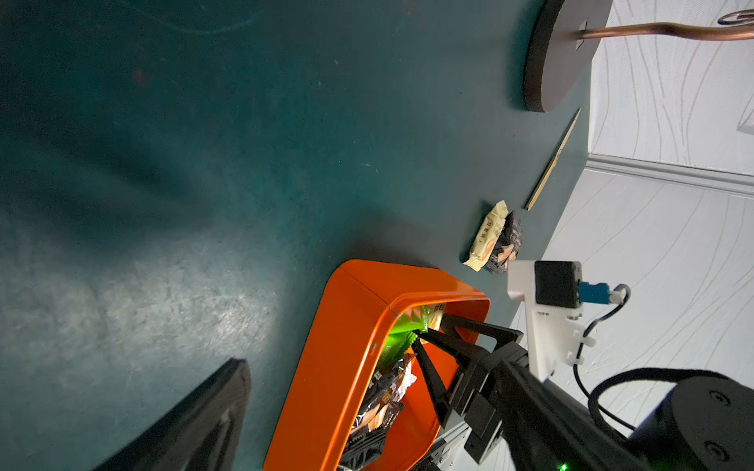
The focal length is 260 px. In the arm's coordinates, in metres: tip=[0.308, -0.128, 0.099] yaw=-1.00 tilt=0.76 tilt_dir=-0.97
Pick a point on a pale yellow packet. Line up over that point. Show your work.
Pale yellow packet: at (491, 229)
Going straight down, the gripper lands at: (270, 272)
Error right in the image ≈ 0.265 m
Error up in the image ≈ -0.059 m, ignoring height (the point only appears above the landing spot because of the viewpoint)
Image right, in the arm's axes = (cos(yaw), sin(yaw)) = (cos(-1.00), sin(-1.00)) = (0.540, -0.841)
Image up, in the arm's axes = (-sin(yaw), cos(yaw)) = (0.841, 0.540)
Move = error right · image right + error up · image up = 0.265 · (0.540, -0.841) + (-0.059) · (0.841, 0.540) = (0.093, -0.255) m
Target = tip + move = (0.308, -0.128) + (0.093, -0.255) = (0.401, -0.383) m
Distance to move = √(0.093² + (-0.255)²) = 0.271 m
Lined up before moving (within 0.02 m)? 0.271 ≥ 0.02, so no
